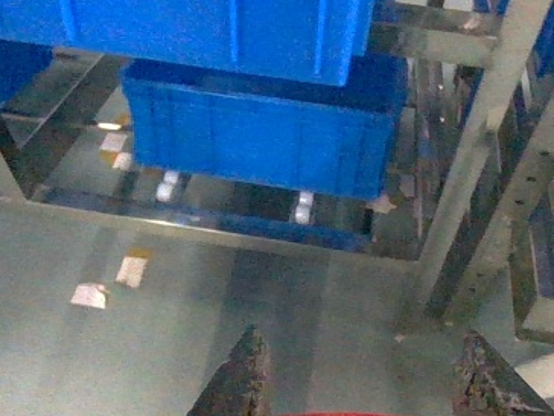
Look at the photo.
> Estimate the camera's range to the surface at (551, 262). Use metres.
0.823 m from the camera.
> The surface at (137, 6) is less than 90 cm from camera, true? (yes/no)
yes
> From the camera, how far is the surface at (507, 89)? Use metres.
I'd say 0.637 m.
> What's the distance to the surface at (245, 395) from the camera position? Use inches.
The depth is 3.0 in.
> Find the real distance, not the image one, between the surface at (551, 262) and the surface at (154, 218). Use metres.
Close to 0.583 m.
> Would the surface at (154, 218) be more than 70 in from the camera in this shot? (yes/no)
no
